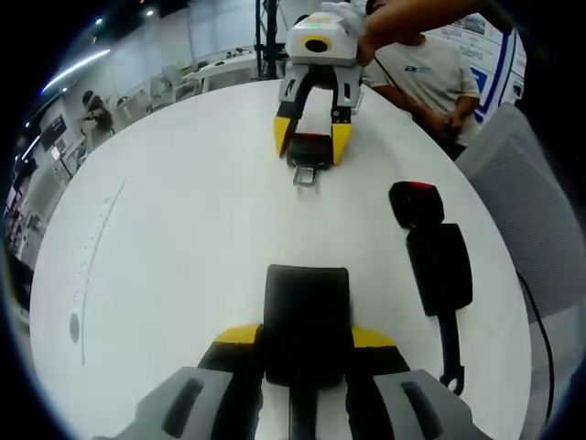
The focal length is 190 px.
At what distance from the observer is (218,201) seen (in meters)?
0.180

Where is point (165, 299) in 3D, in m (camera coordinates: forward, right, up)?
(0.124, -0.111, -0.053)

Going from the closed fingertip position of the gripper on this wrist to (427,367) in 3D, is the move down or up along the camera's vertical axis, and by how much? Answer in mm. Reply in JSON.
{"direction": "down", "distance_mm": 42}

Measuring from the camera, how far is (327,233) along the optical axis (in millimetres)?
161

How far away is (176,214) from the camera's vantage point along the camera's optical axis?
0.562 ft

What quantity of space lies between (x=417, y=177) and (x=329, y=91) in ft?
1.173

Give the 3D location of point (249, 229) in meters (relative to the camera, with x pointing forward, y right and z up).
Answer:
(0.162, -0.044, 0.004)

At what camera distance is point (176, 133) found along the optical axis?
0.282m

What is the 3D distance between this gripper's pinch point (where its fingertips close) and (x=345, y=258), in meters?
0.061

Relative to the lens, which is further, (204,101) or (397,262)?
(204,101)

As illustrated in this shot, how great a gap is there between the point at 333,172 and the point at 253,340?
181 mm

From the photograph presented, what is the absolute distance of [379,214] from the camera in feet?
0.570

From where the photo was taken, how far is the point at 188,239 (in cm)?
15.6

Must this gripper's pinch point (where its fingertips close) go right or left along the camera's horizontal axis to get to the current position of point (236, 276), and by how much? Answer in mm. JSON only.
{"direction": "left", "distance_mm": 52}

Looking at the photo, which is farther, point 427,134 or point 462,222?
point 427,134

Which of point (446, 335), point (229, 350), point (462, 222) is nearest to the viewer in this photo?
point (229, 350)

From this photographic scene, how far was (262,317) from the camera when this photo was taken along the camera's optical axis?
12.3cm

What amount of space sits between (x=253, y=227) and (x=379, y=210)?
4.72 inches

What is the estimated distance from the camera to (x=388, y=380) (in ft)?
0.172

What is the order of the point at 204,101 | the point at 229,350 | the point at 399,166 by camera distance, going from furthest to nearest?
the point at 204,101
the point at 399,166
the point at 229,350

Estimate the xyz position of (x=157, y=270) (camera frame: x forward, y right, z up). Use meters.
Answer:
(0.137, -0.128, -0.032)

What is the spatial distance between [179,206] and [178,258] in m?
0.064

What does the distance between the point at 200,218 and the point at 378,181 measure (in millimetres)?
193

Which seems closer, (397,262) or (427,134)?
(397,262)

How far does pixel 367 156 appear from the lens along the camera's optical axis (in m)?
0.227

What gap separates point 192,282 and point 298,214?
10.8cm

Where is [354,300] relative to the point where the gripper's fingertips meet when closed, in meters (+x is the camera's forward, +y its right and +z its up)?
(0.015, 0.036, 0.011)
